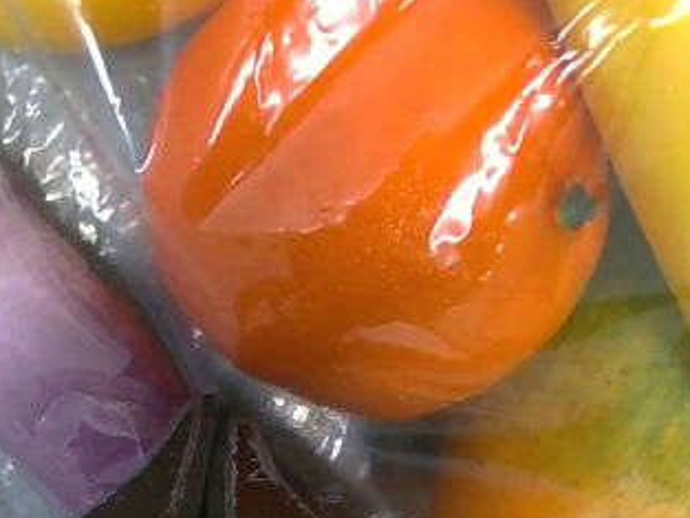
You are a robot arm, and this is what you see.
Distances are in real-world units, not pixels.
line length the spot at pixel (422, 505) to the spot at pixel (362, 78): 8 cm
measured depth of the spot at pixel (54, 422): 14 cm
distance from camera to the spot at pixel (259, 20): 12 cm
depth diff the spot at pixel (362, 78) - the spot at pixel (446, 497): -4 cm
